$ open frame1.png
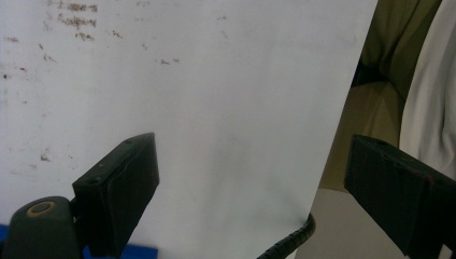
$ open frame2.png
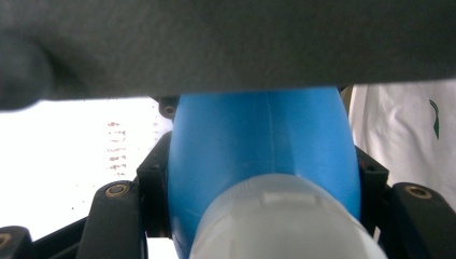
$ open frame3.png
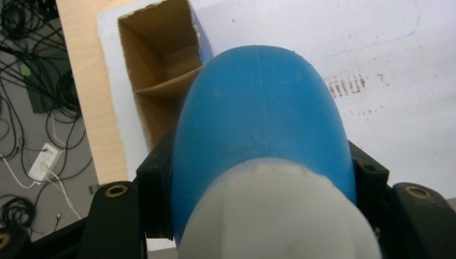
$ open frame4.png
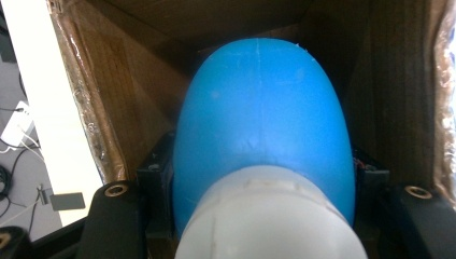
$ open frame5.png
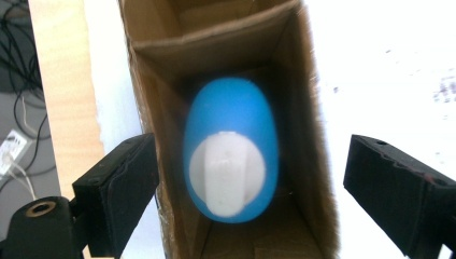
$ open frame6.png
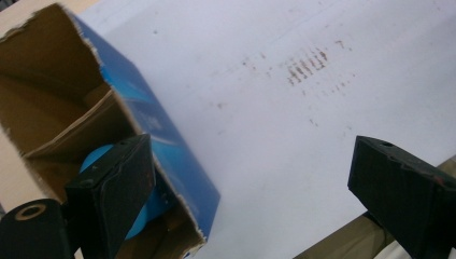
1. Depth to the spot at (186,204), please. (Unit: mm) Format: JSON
{"answer_mm": 198}
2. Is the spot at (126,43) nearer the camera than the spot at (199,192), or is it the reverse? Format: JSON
{"answer": "spot at (199,192)"}
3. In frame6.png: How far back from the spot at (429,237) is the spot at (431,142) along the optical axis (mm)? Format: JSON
{"answer_mm": 295}
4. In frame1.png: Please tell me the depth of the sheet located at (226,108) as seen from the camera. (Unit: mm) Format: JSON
{"answer_mm": 209}
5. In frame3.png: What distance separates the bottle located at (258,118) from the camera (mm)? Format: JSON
{"answer_mm": 74}
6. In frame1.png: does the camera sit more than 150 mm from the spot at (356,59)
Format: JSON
{"answer": true}
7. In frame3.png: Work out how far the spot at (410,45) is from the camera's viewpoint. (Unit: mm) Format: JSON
{"answer_mm": 414}
